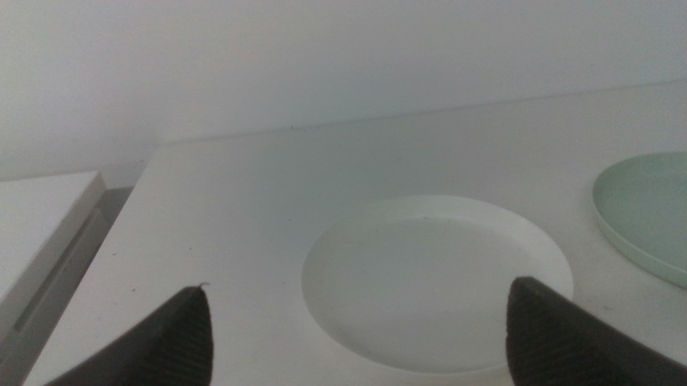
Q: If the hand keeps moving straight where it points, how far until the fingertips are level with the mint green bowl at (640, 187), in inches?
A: Roughly 11.4 in
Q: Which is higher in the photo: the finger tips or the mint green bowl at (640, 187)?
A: The mint green bowl at (640, 187)
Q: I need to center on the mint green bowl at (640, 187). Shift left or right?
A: Right
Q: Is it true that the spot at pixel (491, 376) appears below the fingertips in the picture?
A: Yes
